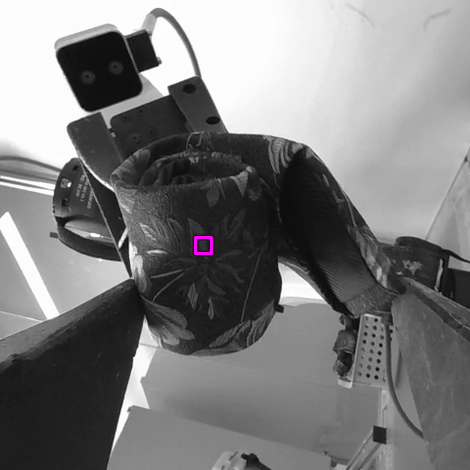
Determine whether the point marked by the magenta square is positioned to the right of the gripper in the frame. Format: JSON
{"result": false}
